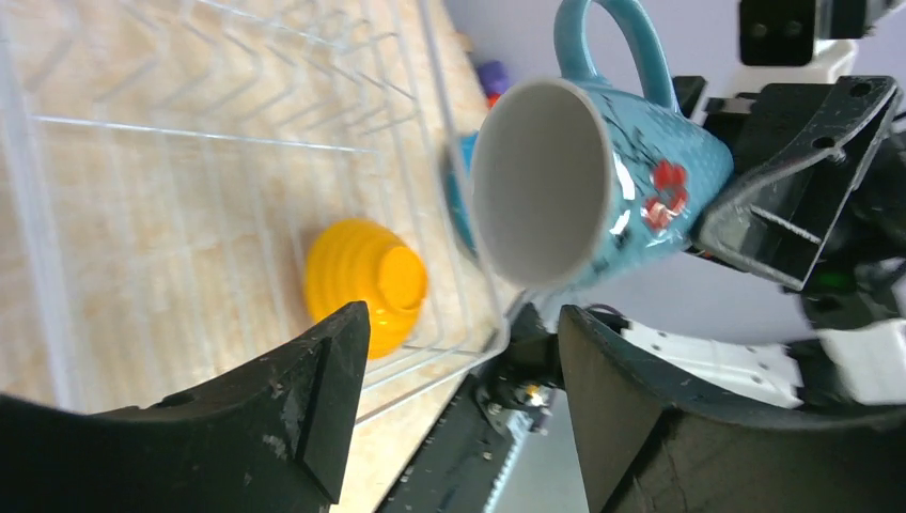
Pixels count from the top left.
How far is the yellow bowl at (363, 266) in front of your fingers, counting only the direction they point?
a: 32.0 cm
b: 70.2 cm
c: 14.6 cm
c
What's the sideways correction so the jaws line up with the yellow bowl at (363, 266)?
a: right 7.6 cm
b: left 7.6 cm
b
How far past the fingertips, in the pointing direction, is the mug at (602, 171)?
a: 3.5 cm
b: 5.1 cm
a
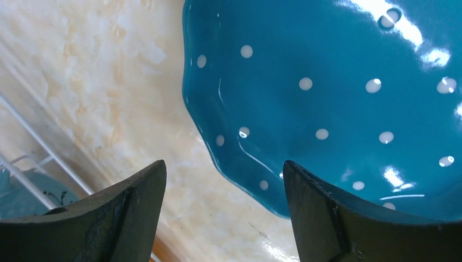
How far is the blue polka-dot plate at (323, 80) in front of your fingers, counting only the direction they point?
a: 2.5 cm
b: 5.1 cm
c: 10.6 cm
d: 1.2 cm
a
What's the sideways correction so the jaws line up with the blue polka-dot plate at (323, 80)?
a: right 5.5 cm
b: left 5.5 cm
a
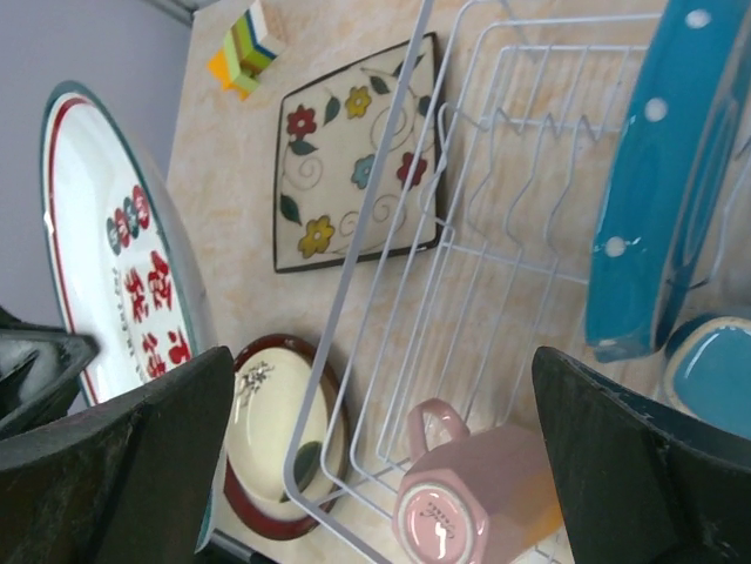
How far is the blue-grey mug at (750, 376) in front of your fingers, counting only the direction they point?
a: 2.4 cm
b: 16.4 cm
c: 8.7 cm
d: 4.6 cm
a
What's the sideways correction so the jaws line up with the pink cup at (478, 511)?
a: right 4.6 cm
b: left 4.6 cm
a
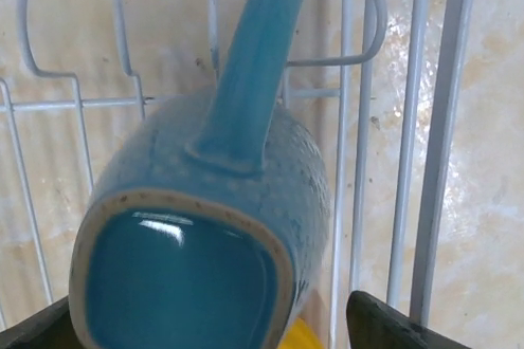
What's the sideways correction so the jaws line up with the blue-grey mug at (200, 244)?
Left 0.3 cm
